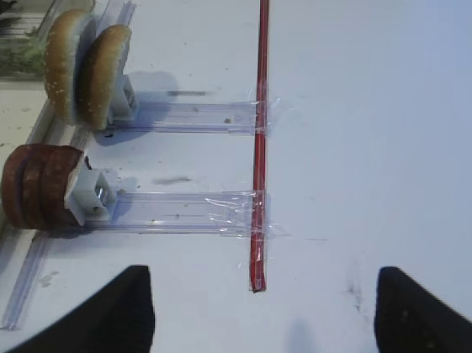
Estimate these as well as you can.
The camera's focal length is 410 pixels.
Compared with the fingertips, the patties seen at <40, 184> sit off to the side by 0.152 metres left.
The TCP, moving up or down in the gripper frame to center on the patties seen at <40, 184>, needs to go 0.030 metres down.
